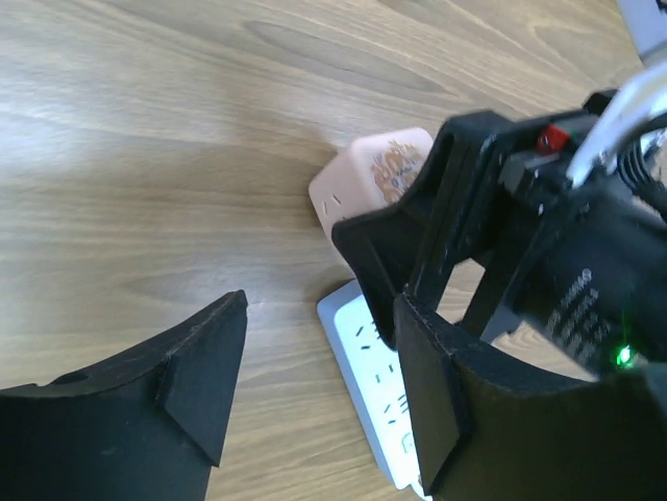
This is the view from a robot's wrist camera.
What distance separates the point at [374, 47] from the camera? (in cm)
26.8 centimetres, roughly.

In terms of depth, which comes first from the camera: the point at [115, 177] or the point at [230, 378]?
The point at [230, 378] is nearer the lens.

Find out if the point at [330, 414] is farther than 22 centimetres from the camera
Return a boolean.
true

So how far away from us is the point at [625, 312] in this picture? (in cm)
The depth is 11.6 centimetres.

